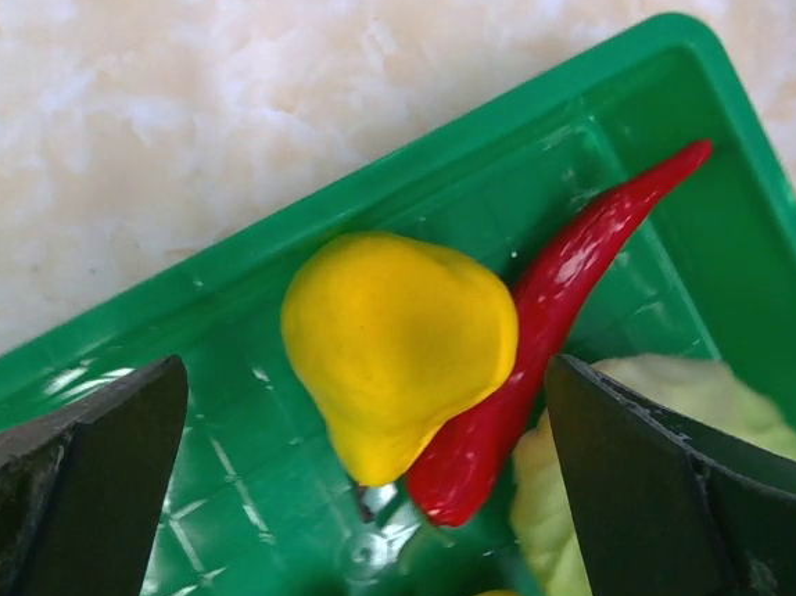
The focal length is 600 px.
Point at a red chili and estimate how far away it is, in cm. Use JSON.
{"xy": [452, 474], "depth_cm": 20.6}
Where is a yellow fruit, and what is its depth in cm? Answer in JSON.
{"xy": [400, 312], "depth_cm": 16.5}
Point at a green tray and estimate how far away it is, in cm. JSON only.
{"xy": [717, 288], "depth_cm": 23.8}
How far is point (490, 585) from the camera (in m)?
0.24
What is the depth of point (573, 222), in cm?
22.3
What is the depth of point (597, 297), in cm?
25.1
